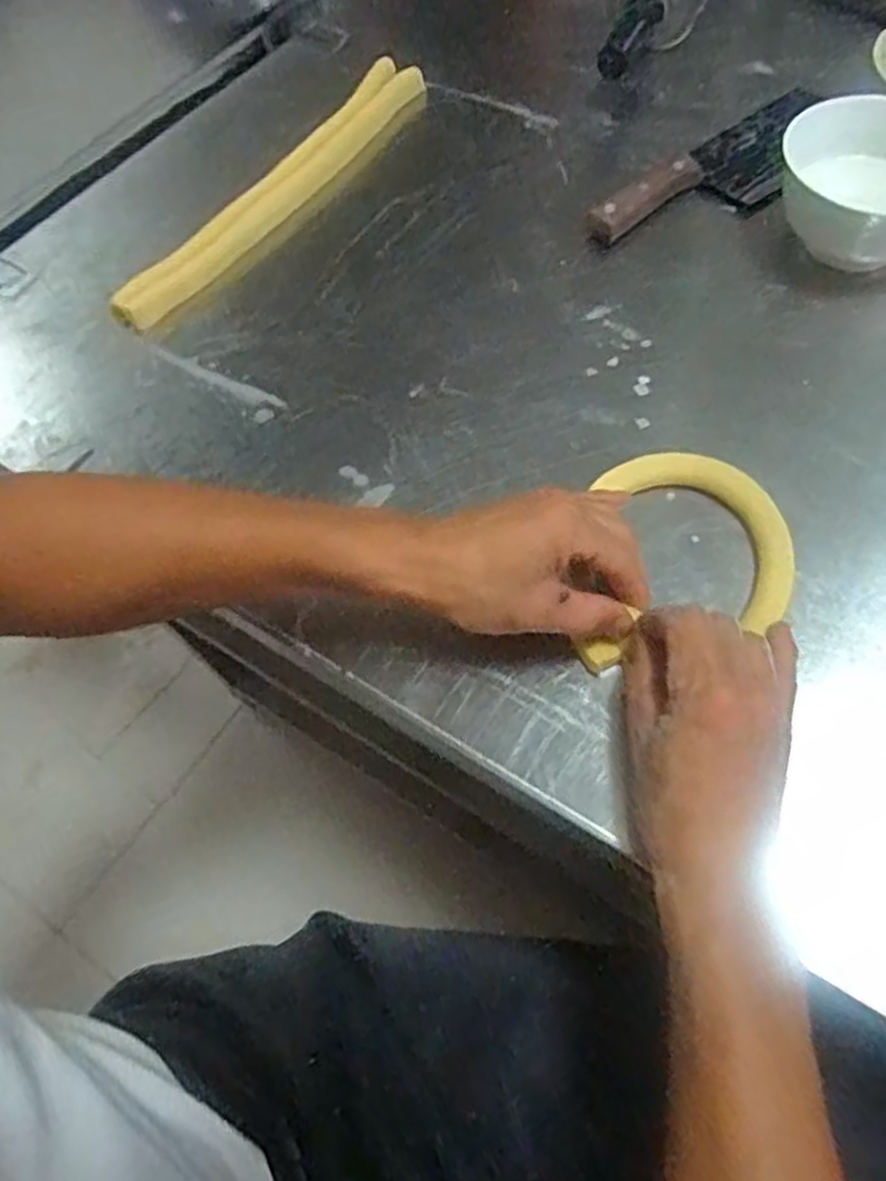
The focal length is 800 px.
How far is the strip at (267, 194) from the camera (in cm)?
68.1
